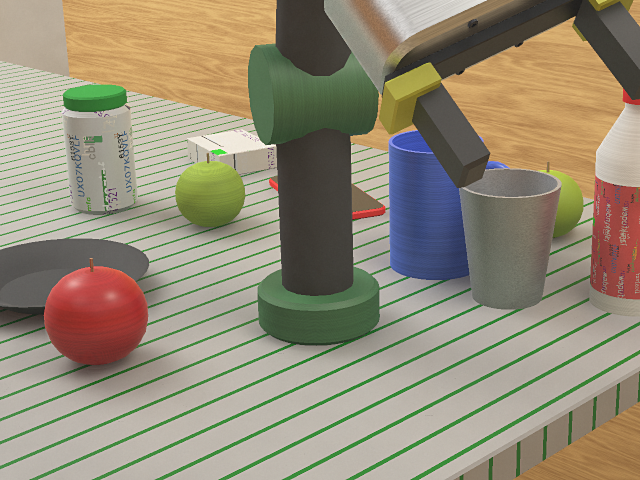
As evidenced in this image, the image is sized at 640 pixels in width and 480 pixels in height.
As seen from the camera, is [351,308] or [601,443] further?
[601,443]

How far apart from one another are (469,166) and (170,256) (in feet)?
2.151

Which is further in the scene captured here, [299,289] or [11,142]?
[11,142]

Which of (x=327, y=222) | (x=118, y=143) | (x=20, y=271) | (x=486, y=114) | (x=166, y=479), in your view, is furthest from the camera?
(x=486, y=114)

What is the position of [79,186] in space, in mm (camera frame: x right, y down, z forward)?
(-248, -55, 1275)

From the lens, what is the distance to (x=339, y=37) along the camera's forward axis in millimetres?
894

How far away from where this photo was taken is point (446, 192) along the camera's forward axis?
105.7cm

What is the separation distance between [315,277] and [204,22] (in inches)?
46.85

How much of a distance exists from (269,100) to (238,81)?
1153 mm

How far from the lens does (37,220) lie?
50.18 inches

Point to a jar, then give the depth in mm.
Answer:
[99,149], 1257 mm

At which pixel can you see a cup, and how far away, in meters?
[509, 235], 0.987 meters

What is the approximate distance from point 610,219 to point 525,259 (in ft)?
0.243

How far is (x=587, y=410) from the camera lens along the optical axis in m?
0.867

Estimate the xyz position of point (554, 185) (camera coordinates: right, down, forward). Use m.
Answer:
(0.193, -0.045, 1.017)

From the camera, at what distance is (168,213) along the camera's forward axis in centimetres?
128.4

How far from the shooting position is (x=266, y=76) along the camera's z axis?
0.904m

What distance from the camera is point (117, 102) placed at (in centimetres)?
125.6

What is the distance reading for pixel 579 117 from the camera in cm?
157.1
